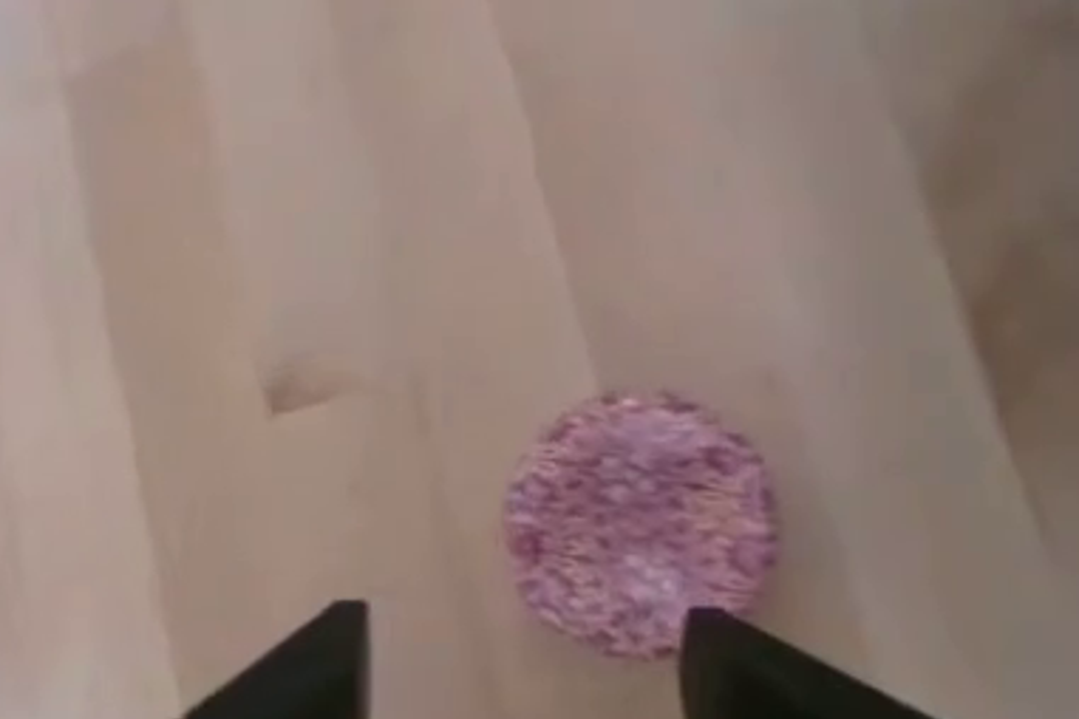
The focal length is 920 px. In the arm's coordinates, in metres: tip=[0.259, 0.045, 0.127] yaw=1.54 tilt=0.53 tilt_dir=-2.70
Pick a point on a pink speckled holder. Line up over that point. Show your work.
Pink speckled holder: at (644, 525)
Going straight down, the gripper lands at: (610, 620)
Gap right in the image ≈ 0.008 m
Gap up in the image ≈ 0.021 m
Image right, in the arm's axes = (cos(yaw), sin(yaw)) = (cos(1.54), sin(1.54)) = (0.031, 1.000)
Image up, in the arm's axes = (-sin(yaw), cos(yaw)) = (-1.000, 0.031)
Move = gap right · image right + gap up · image up = 0.008 · (0.031, 1.000) + 0.021 · (-1.000, 0.031) = (-0.021, 0.009) m
Target = tip + move = (0.259, 0.045) + (-0.021, 0.009) = (0.238, 0.054) m
Distance to move = √((-0.021)² + 0.009²) = 0.023 m
Lined up before the move (within 0.02 m)? 0.023 ≥ 0.02, so no
